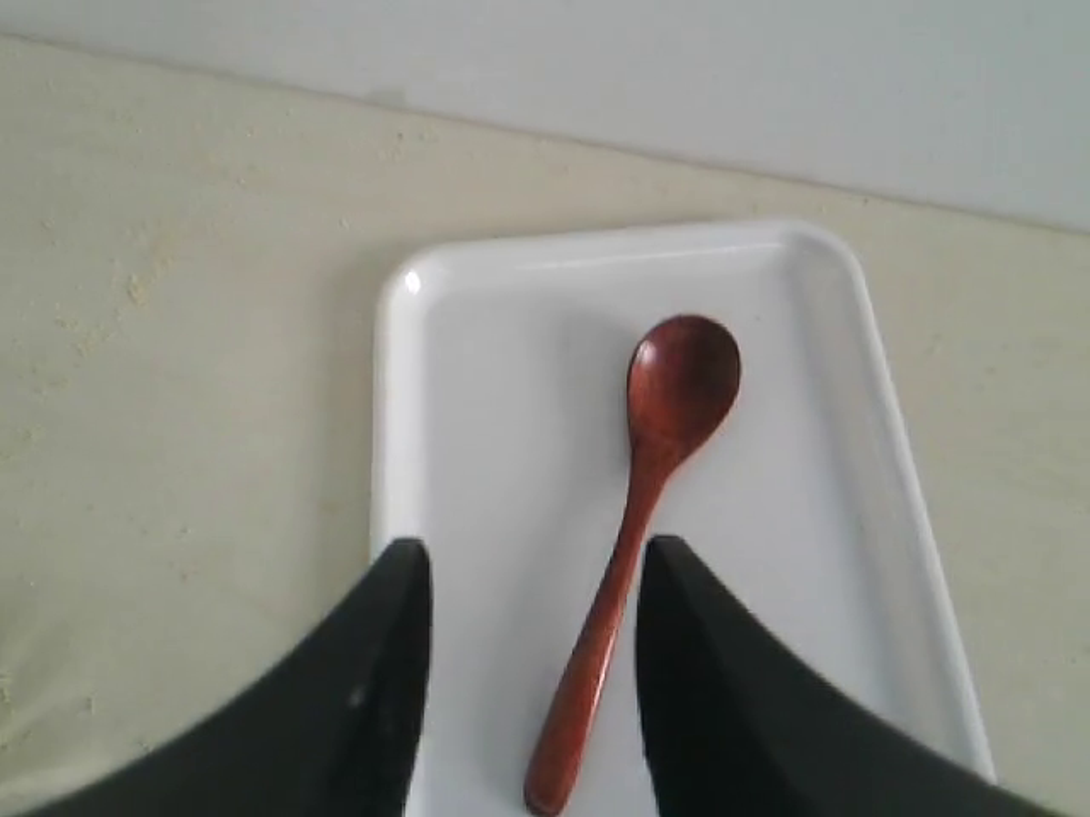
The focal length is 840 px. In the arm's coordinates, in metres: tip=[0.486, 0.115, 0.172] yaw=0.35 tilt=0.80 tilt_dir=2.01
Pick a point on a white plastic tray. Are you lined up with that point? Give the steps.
White plastic tray: pixel (504, 339)
Spot straight below the gripper: (575, 699)
Error right in the image ≈ -0.027 m
Error up in the image ≈ 0.136 m
Image right, in the arm's axes = (cos(yaw), sin(yaw)) = (cos(0.35), sin(0.35)) = (0.939, 0.343)
Image up, in the arm's axes = (-sin(yaw), cos(yaw)) = (-0.343, 0.939)
Move = error right × image right + error up × image up = -0.027 × (0.939, 0.343) + 0.136 × (-0.343, 0.939) = (-0.072, 0.118) m
Target = tip + move = (0.486, 0.115) + (-0.072, 0.118) = (0.414, 0.233) m
Distance to move = √((-0.072)² + 0.118²) = 0.138 m
Lined up (within 0.02 m)? 0.138 ≥ 0.02, so no
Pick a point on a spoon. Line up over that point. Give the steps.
Spoon: pixel (687, 361)
Spot straight below the gripper: (575, 699)
Error right in the image ≈ 0.045 m
Error up in the image ≈ 0.121 m
Image right, in the arm's axes = (cos(yaw), sin(yaw)) = (cos(0.35), sin(0.35)) = (0.939, 0.343)
Image up, in the arm's axes = (-sin(yaw), cos(yaw)) = (-0.343, 0.939)
Move = error right × image right + error up × image up = 0.045 × (0.939, 0.343) + 0.121 × (-0.343, 0.939) = (0.001, 0.129) m
Target = tip + move = (0.486, 0.115) + (0.001, 0.129) = (0.487, 0.244) m
Distance to move = √(0.001² + 0.129²) = 0.129 m
Already lined up (within 0.02 m)? 0.129 ≥ 0.02, so no
